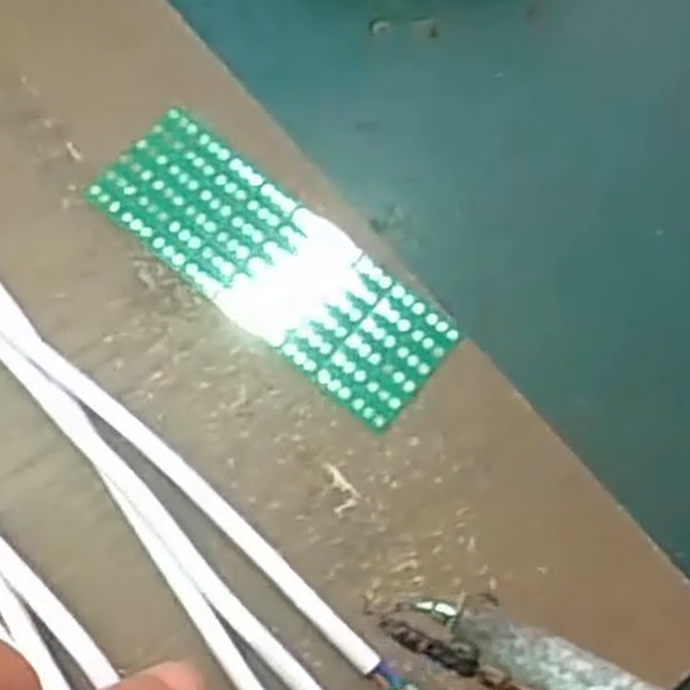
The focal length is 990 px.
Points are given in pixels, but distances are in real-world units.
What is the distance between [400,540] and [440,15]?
17.9cm

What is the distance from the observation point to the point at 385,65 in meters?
0.336

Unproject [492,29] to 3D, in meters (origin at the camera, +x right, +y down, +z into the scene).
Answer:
(0.050, -0.106, 0.342)

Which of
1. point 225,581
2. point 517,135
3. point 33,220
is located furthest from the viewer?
point 517,135

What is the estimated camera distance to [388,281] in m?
0.301

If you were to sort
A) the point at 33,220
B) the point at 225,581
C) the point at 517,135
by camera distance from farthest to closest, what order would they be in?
the point at 517,135 > the point at 33,220 > the point at 225,581

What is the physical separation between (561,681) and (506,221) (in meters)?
0.159

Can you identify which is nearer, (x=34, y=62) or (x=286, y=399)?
(x=286, y=399)

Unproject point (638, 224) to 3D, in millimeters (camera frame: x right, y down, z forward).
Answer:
(95, -39, 324)

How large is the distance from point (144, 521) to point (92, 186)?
0.105m

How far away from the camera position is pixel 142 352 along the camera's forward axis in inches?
11.38

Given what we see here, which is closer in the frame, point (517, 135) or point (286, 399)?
point (286, 399)

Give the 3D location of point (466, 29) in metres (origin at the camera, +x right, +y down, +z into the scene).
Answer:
(0.041, -0.105, 0.341)

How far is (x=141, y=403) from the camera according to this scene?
11.16 inches

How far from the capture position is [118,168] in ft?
1.007

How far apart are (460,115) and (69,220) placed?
131 mm

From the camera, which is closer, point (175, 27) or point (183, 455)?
point (183, 455)

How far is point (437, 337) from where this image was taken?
0.968 ft

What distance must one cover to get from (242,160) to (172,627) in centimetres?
14.2

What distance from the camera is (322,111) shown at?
33.0 centimetres

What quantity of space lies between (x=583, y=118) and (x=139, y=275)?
15.5 cm

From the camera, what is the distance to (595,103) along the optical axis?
0.336 m

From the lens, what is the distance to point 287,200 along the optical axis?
307 millimetres
